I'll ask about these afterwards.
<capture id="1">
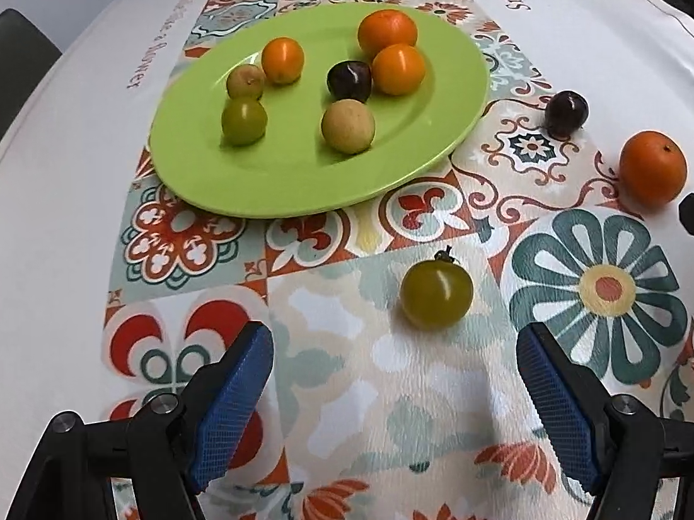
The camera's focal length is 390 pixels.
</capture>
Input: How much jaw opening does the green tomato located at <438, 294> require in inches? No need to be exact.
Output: 1
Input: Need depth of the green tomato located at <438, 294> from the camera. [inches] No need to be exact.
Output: 5
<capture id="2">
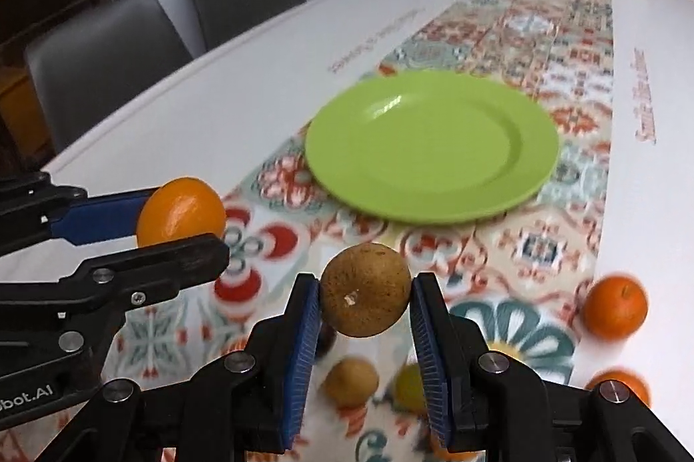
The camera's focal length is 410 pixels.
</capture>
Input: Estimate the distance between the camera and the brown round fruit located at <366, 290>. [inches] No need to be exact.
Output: 4
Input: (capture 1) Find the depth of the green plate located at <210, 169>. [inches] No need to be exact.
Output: 8
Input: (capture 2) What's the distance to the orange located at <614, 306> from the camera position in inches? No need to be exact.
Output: 7
